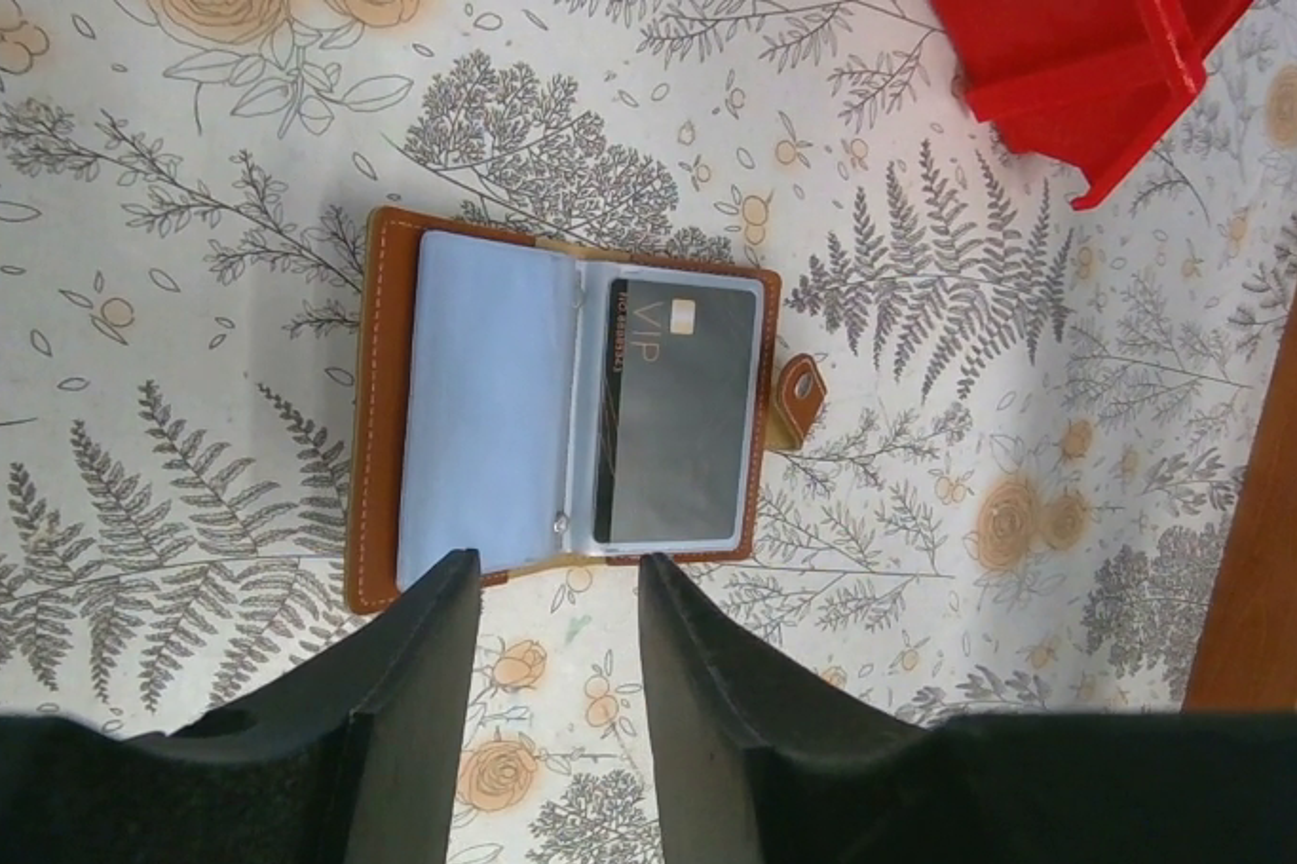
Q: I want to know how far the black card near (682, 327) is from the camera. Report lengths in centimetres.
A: 26.7 cm
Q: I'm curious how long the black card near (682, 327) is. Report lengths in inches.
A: 3.4 in
